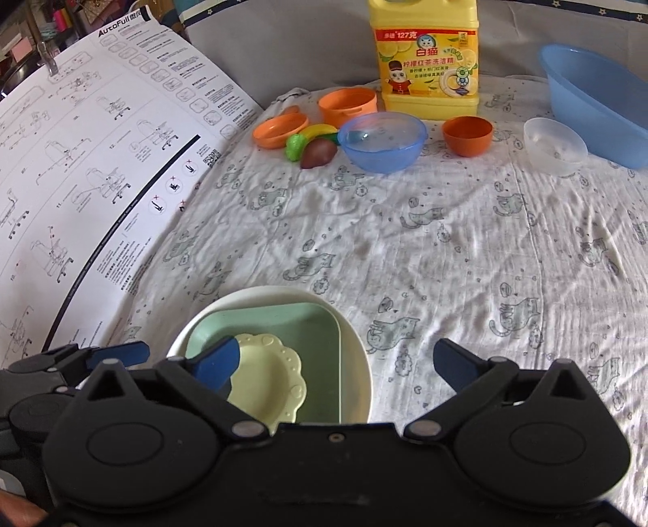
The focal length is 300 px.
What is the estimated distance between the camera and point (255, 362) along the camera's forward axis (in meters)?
0.23

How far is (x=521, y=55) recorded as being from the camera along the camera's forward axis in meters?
0.36

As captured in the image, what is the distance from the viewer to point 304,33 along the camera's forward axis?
46.6cm

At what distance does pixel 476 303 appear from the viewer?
227 millimetres

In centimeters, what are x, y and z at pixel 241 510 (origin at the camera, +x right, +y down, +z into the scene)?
(-1.5, 3.9, 3.5)

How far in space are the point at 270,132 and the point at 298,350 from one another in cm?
38.2

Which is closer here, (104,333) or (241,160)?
(104,333)

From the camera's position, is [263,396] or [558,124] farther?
[558,124]

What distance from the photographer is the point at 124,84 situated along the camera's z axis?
0.40 metres

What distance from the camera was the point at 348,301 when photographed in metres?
0.26

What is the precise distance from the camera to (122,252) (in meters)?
0.37

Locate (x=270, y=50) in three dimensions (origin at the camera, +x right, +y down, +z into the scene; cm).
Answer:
(-14.0, -46.9, 51.7)

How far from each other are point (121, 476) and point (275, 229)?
12.20 inches

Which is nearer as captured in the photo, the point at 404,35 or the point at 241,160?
the point at 404,35

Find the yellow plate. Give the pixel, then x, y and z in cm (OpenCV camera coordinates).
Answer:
(267, 381), at (-5.3, 8.9, 22.0)

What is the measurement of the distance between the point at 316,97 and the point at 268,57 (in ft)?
0.59

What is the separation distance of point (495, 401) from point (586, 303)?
0.22m

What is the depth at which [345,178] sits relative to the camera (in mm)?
355
